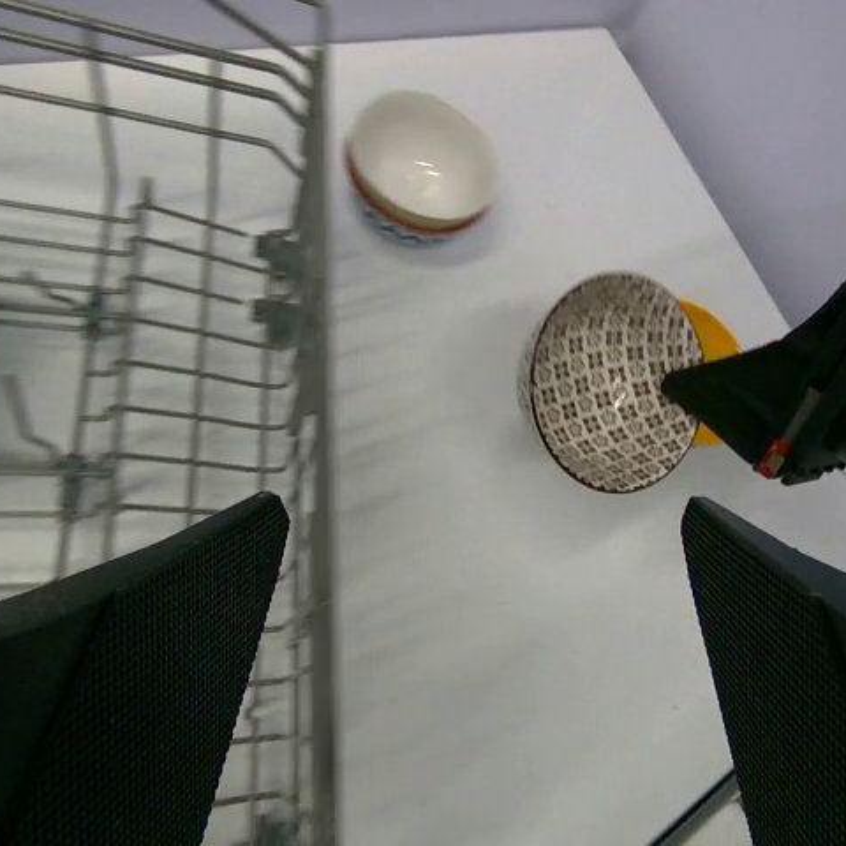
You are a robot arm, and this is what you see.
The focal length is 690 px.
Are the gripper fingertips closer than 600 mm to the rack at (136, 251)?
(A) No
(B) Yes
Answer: (B) Yes
